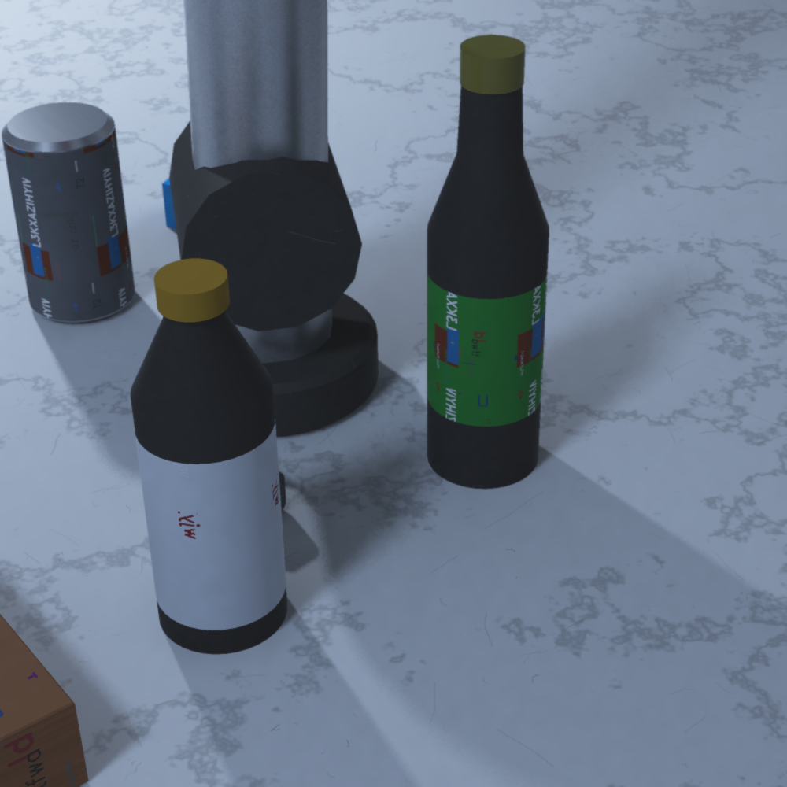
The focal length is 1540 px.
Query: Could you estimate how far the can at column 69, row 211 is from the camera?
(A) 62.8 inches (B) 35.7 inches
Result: (B)
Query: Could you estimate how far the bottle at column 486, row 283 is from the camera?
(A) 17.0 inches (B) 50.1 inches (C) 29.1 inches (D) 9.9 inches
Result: (C)
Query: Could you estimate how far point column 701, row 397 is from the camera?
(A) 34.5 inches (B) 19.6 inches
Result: (A)
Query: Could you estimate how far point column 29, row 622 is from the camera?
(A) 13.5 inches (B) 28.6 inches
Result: (B)
